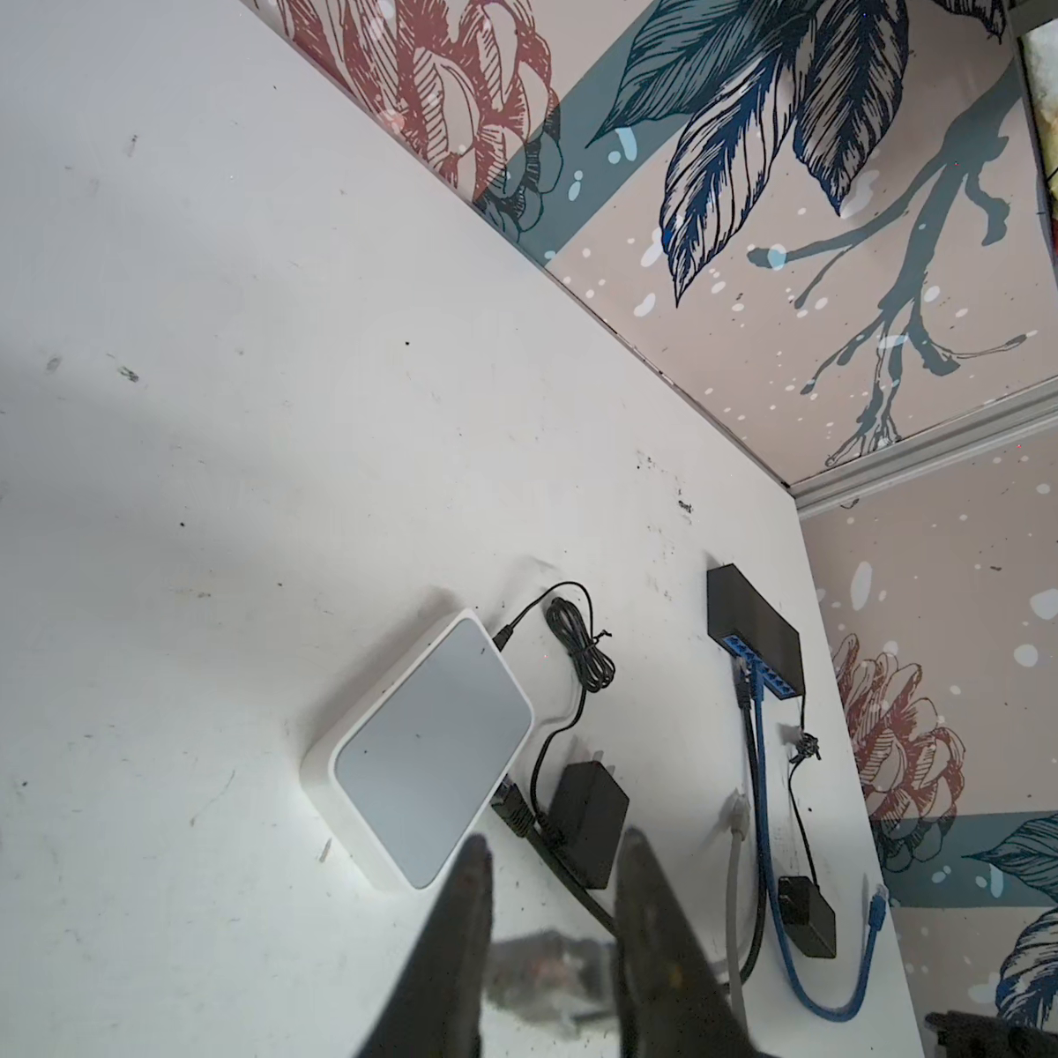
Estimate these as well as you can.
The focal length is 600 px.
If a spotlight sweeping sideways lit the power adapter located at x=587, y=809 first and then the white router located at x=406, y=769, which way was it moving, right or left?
left
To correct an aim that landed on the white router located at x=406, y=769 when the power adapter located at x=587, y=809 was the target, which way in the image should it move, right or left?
right
